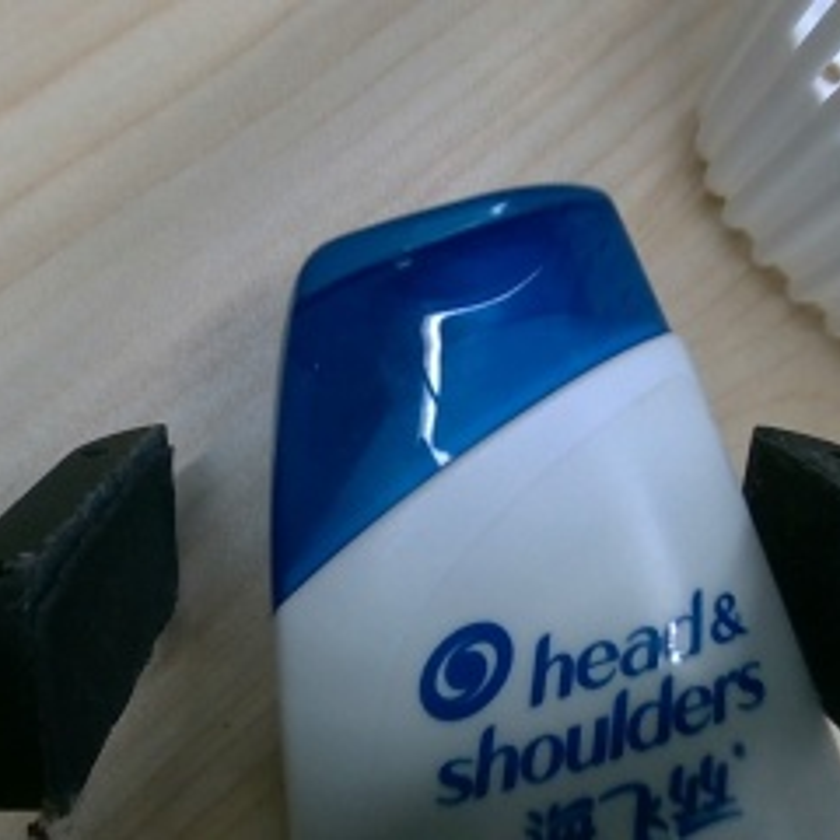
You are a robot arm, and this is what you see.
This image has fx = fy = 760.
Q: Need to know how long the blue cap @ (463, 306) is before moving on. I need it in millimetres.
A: roughly 45 mm
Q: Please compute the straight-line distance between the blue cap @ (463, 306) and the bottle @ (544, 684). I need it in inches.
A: roughly 1.5 in
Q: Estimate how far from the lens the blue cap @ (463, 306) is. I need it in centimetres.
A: roughly 7.9 cm
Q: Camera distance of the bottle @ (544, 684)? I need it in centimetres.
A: roughly 7.3 cm
